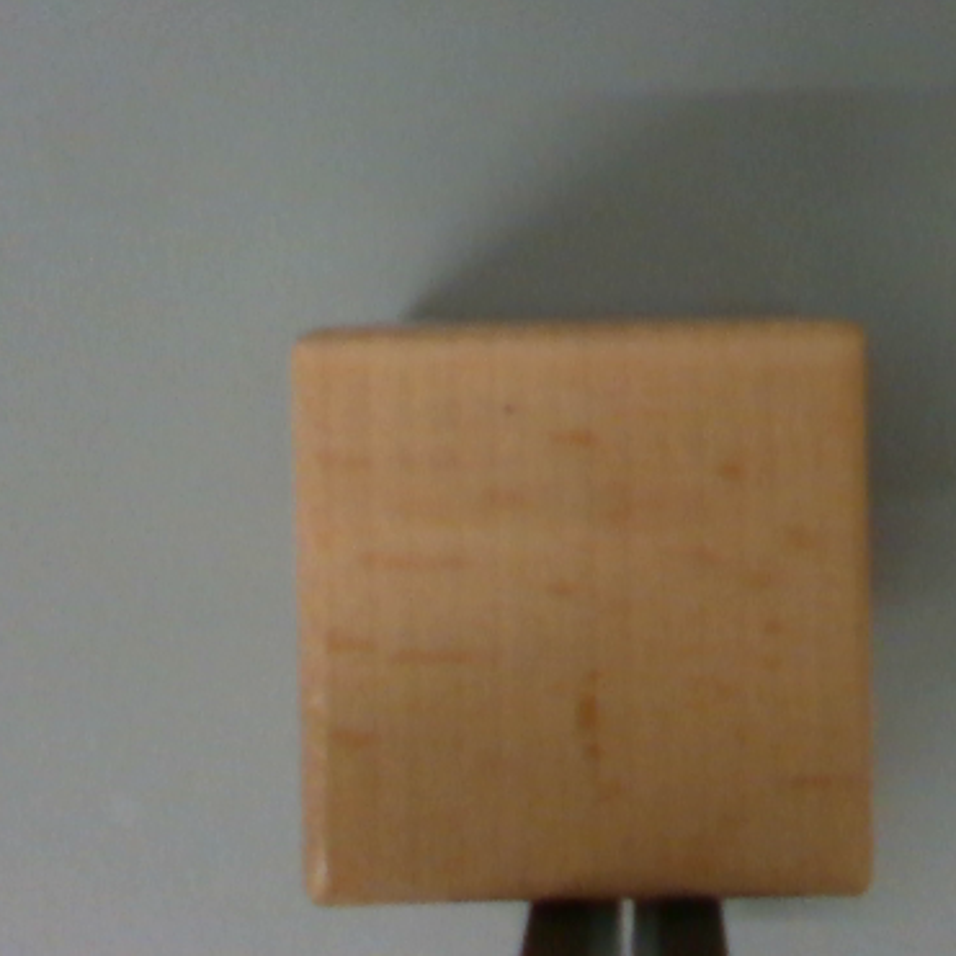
Q1. For a 25 mm opening, is the small wooden cube narrow enough? Return JSON.
A1. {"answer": false}

Q2. In this picture, how far from the camera is the small wooden cube (mm)? Roughly is fine. Return JSON.
A2. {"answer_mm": 118}

